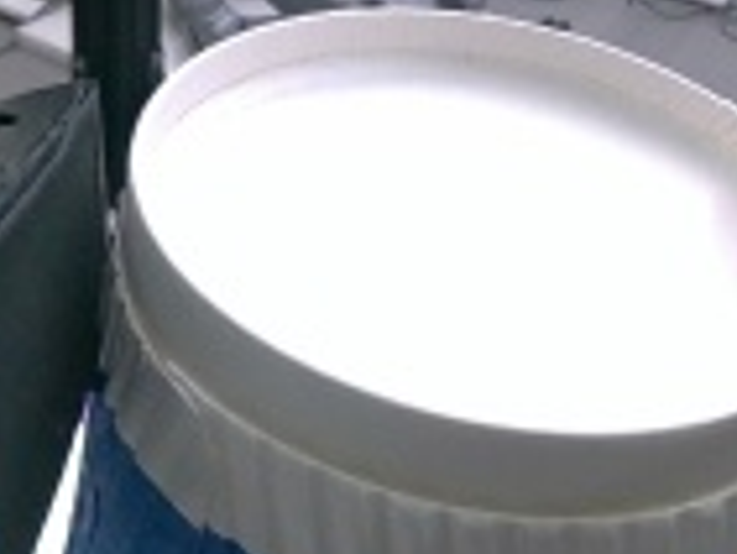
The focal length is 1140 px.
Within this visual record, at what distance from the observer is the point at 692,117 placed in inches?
4.30

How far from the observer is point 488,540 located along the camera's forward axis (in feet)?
0.243

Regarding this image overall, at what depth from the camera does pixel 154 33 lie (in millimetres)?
1312

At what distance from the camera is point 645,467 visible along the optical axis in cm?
7.5

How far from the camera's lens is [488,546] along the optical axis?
0.074m

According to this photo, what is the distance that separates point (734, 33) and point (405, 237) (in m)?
2.594

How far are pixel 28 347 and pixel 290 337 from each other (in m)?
0.020

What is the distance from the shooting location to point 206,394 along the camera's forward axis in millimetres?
79

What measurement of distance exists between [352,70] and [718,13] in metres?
2.657

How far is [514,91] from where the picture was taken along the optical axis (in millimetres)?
111

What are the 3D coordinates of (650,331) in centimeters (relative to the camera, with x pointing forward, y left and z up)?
(8.6, -2.1, -0.4)

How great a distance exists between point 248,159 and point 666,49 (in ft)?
7.977

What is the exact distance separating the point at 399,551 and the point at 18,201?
0.121 ft

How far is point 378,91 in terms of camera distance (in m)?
0.107

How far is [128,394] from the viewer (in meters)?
0.086

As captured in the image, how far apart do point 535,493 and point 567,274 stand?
0.071 ft

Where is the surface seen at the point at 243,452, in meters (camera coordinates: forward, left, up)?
(0.077, 0.008, -0.011)

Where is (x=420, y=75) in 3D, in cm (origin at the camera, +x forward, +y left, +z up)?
(11.1, -0.5, 2.0)
